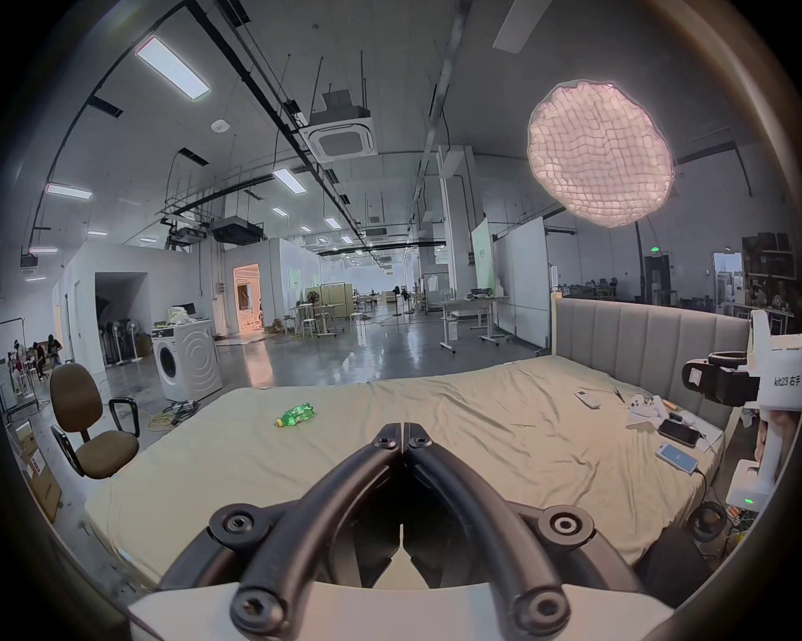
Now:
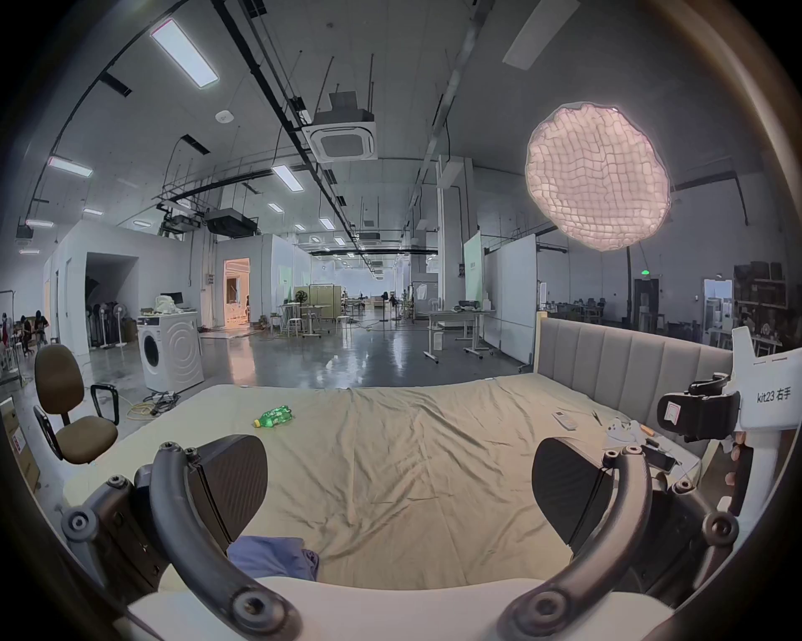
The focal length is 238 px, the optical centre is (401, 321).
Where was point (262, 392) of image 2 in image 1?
[282, 392]
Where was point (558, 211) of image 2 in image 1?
[564, 191]
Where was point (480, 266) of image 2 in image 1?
[490, 253]
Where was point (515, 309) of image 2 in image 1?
[528, 294]
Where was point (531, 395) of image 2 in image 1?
[551, 376]
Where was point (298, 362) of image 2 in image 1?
[314, 361]
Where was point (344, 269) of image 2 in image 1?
[354, 267]
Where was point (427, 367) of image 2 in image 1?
[444, 357]
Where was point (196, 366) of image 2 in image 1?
[214, 373]
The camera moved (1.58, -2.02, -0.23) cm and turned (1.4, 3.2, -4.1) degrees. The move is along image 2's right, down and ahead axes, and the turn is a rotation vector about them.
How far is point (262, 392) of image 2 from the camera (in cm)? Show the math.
In image 1: (282, 392)
Lens distortion: too large to triangulate
Depth by eye ≈ 108.0 cm
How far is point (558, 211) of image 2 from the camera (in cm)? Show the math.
In image 1: (564, 191)
Lens distortion: too large to triangulate
Depth by eye ≈ 113.1 cm
